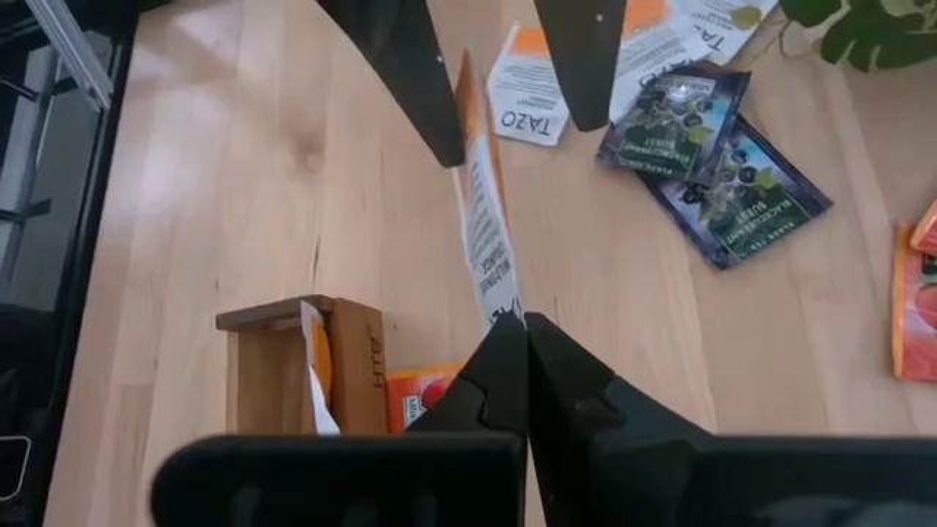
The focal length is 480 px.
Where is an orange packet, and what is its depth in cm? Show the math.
Position in the image: (915, 264)
Opposite edges: (914, 249), (914, 378)
Size in pixels = 378 - 249 = 129 px
Real size ~ 6.1 cm
Distance = focal length * real size / size in pixels = 480 * 6.1 / 129 = 22.7 cm
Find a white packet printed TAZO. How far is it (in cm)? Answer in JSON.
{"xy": [718, 27], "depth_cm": 27.9}
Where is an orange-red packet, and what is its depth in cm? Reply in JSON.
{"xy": [926, 232], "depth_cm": 22.1}
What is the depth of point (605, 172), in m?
0.28
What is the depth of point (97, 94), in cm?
44.9
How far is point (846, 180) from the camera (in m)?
0.24
